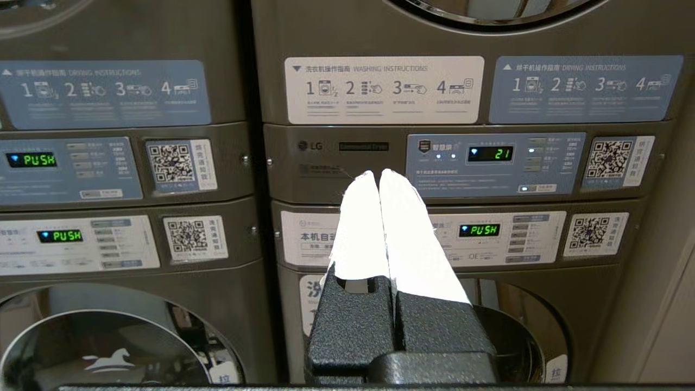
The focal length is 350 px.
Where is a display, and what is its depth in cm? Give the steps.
Location: (490, 154)
Endpoints: (468, 154), (512, 153)
Span in the image = sqrt((512 - 468)^2 + (154 - 153)^2) = 44 px
Physical span: about 7.0 cm
Distance from the camera = focal length * physical span / span in the image = 350 * 7.0 / 44 = 55.7 cm
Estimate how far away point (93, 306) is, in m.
0.650
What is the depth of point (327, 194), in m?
0.570
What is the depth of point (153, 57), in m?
0.497
